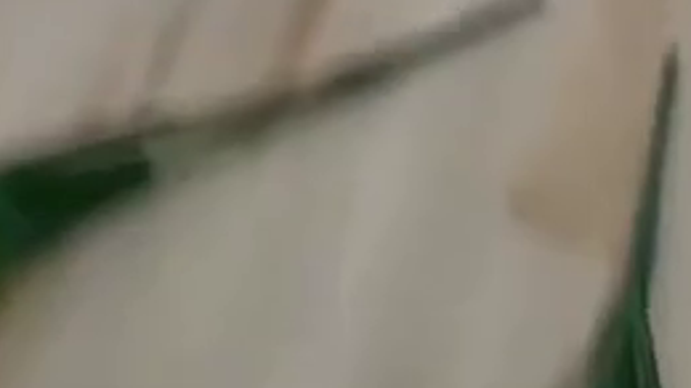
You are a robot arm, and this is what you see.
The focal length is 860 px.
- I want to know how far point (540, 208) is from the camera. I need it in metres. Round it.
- 0.32 m
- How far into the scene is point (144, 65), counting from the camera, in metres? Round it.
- 0.31 m
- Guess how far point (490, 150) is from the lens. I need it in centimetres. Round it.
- 32 cm
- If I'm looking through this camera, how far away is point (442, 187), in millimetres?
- 312 mm
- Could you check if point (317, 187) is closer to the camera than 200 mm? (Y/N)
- N
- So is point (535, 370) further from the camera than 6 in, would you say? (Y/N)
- Y
